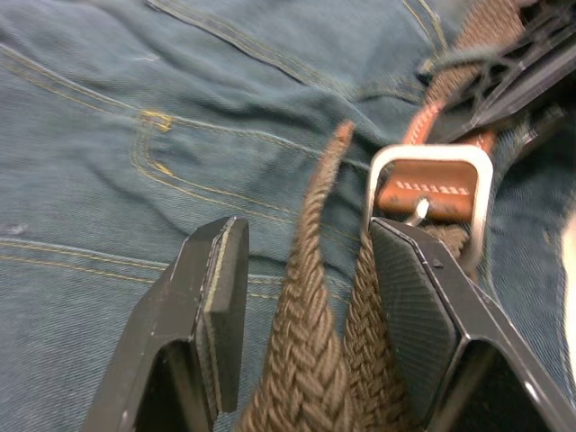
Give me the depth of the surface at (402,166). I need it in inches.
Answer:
4.6 inches
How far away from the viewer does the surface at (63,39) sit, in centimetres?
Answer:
21.7 centimetres
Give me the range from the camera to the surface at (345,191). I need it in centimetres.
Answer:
15.6 centimetres
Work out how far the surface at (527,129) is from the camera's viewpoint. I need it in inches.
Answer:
4.7 inches
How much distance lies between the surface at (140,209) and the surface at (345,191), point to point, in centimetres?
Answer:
9.3 centimetres
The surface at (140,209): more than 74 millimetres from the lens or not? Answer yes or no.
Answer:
yes
